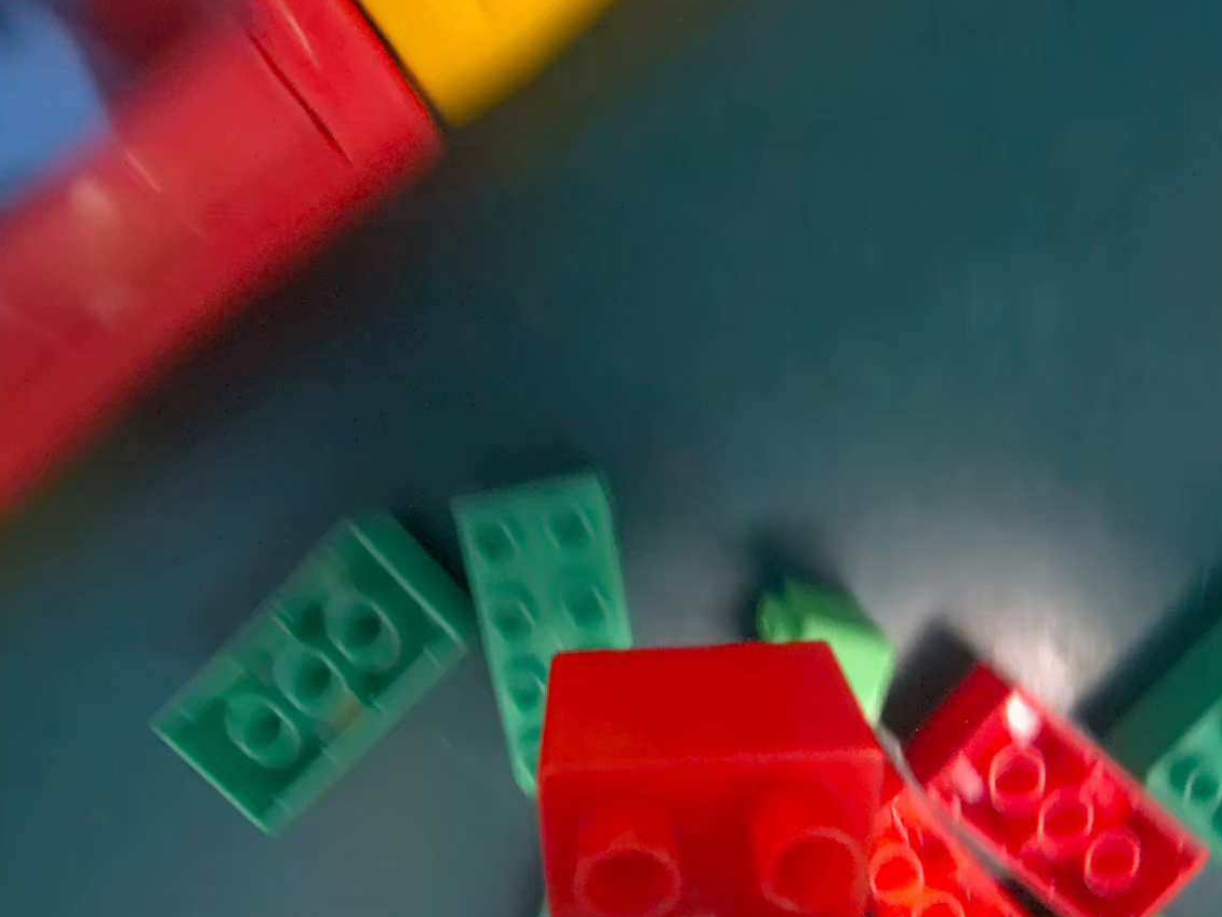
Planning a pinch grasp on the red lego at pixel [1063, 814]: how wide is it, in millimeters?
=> 34 millimeters
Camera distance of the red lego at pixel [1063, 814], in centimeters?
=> 17.8 centimeters
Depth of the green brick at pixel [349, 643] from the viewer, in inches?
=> 6.3 inches
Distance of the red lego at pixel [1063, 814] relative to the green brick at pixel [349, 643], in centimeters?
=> 17.3 centimeters
